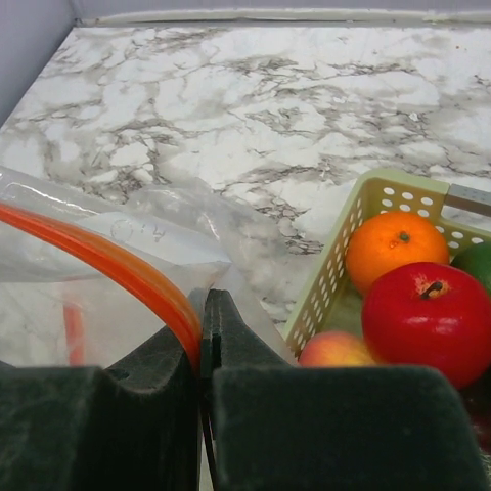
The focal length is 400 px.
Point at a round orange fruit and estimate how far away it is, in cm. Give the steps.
Location: (397, 249)
Edge pixels: (346, 265), (437, 229)
Apparent span = sqrt((437 - 346)^2 + (265 - 229)^2) = 98 px
True span ≈ 7.2 cm
Distance from the camera = focal length * true span / apparent span = 400 * 7.2 / 98 = 29.4 cm
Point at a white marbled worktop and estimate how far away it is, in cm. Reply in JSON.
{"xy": [307, 103], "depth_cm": 47.9}
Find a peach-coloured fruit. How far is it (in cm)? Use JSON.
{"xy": [336, 351], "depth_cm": 27.3}
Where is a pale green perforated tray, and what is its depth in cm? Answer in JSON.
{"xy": [358, 219], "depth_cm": 33.8}
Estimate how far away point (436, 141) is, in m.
0.41
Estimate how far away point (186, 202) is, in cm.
44.6
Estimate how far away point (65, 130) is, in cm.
57.9
